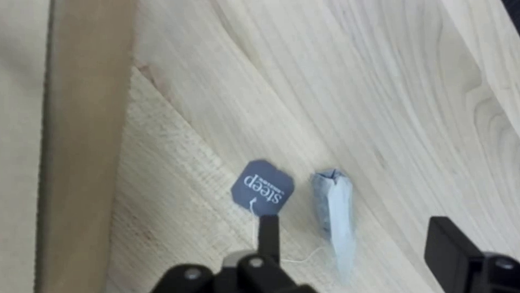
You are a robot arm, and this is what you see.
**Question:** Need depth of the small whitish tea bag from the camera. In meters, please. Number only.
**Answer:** 0.211

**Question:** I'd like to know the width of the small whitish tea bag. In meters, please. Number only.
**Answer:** 0.018

